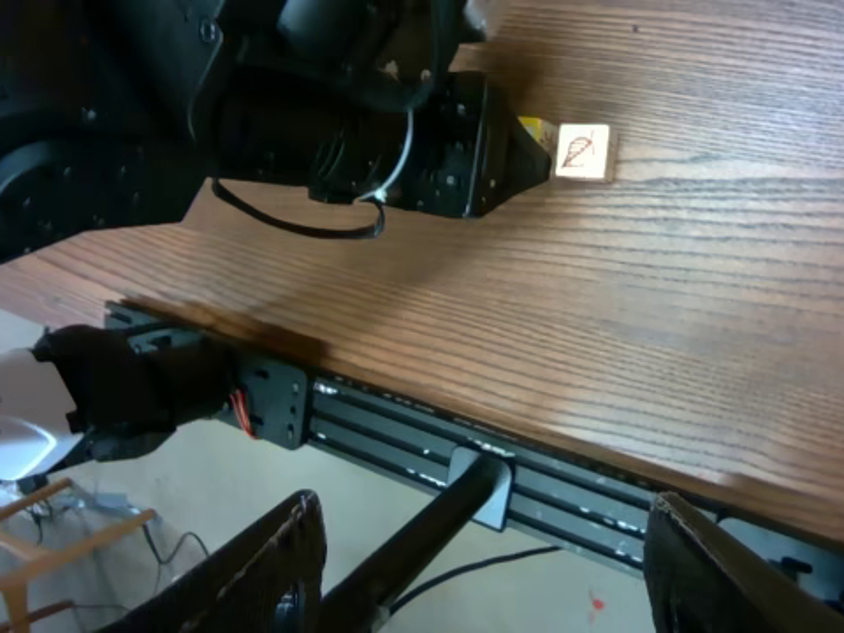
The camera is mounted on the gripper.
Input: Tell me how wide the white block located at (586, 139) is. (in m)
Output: 0.033 meters.
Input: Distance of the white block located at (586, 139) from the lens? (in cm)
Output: 33.2 centimeters.
